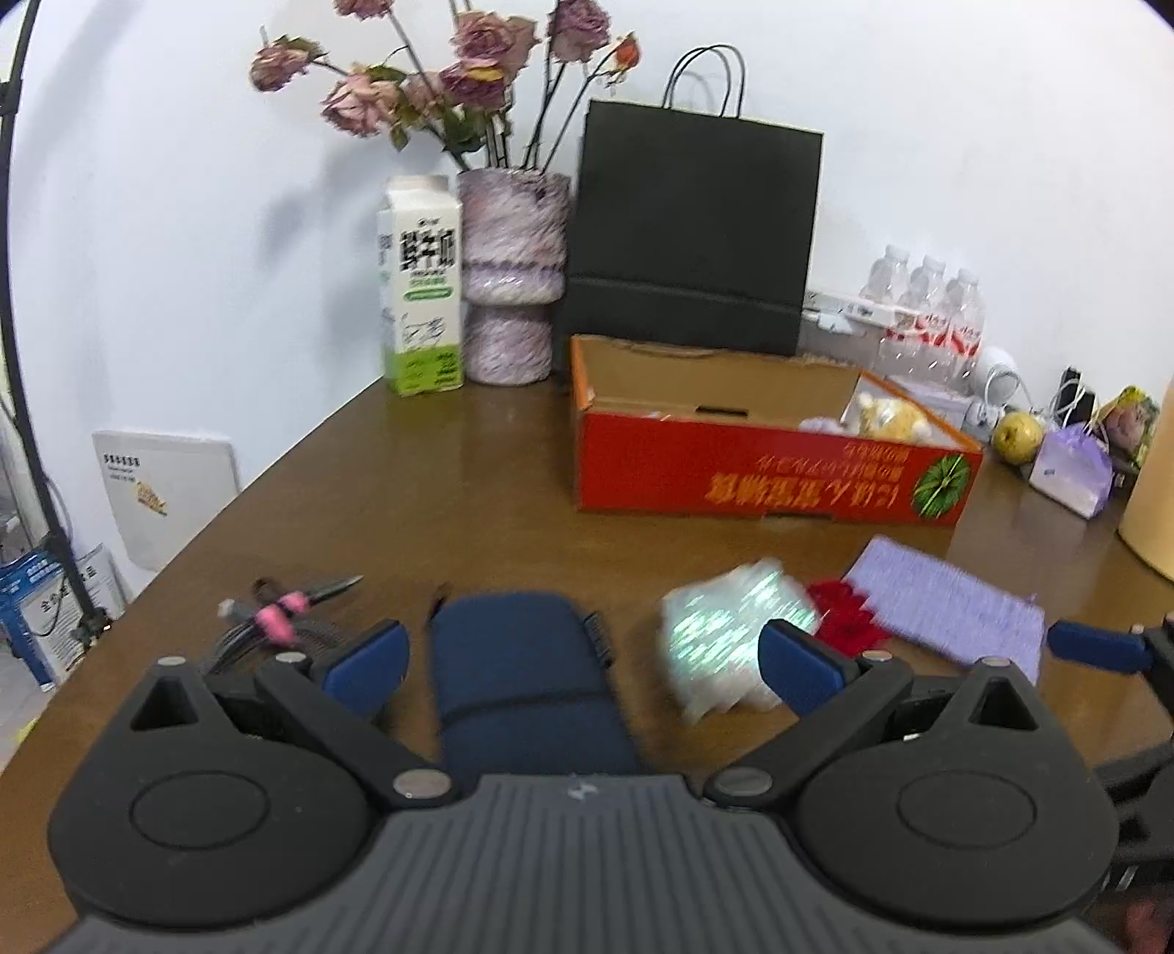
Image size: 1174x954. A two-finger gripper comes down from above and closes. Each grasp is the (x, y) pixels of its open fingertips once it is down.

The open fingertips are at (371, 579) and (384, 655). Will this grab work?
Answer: No

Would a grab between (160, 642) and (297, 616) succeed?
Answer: No

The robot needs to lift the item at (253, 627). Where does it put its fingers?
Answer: [[203, 659], [354, 629]]

